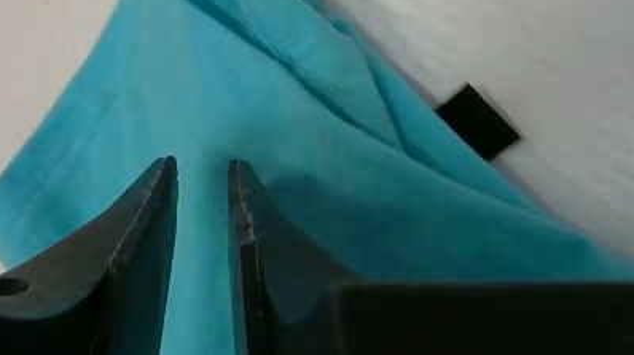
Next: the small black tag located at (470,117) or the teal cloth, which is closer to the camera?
the small black tag
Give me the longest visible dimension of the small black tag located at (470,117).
1.5 cm
